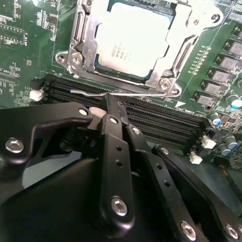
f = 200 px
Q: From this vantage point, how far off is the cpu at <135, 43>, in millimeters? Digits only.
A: 140
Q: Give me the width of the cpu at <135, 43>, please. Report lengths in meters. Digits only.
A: 0.049
